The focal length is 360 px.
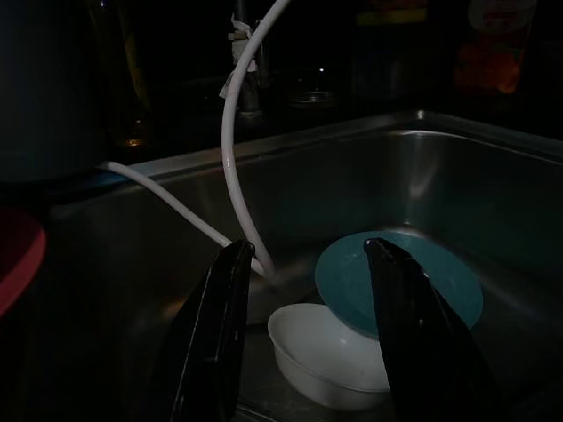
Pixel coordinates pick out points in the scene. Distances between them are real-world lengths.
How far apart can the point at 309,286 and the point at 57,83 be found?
36.4cm

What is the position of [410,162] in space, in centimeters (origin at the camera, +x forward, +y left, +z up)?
(52.8, -18.7, 7.2)

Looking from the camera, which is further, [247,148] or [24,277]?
[247,148]

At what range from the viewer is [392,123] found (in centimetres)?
52.7

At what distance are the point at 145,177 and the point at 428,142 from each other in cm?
37.6

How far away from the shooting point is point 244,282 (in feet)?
0.303

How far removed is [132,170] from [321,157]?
0.760 feet

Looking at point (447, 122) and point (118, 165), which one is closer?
point (118, 165)

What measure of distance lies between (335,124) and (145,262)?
29.7cm

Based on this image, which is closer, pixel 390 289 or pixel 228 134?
pixel 390 289

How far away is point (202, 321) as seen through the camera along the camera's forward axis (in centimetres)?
7.3

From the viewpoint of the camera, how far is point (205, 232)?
1.359 feet

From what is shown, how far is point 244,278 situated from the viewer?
0.092 metres

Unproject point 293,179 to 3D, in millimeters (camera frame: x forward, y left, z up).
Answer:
(473, -14, 42)

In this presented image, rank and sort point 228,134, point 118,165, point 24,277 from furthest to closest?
point 118,165
point 228,134
point 24,277

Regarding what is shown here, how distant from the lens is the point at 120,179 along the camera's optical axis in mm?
393

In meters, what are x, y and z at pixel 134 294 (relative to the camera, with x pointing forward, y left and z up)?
(0.410, 0.165, -0.094)

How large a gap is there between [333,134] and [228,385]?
0.448 metres

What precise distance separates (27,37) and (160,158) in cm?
16.0

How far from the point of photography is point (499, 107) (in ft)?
1.586

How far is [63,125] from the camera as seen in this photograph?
326mm

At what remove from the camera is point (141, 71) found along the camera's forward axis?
1.291 ft

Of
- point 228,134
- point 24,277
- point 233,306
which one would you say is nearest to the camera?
point 233,306
